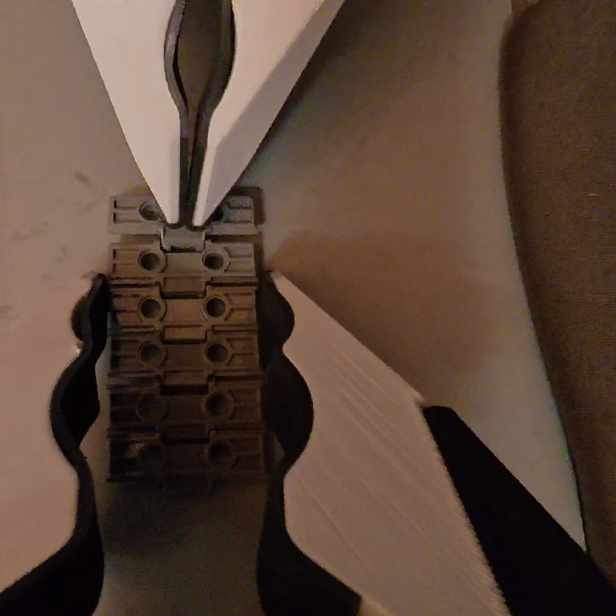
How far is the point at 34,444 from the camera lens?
0.257ft

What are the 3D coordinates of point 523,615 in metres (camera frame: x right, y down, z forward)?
(0.022, 0.034, 0.068)

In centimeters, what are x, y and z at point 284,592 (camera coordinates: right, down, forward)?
(-0.4, 3.6, 7.3)

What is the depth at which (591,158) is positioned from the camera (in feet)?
0.550

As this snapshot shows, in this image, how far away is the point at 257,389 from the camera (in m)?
0.143

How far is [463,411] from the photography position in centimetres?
15.9

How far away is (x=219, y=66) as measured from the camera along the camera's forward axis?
129 mm

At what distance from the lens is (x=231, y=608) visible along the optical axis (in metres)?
0.132

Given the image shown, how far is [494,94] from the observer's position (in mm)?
189

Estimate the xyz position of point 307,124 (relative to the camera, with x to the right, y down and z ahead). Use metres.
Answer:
(-0.003, -0.051, 0.174)

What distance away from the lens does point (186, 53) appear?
17.2 centimetres

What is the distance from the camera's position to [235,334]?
14.5cm
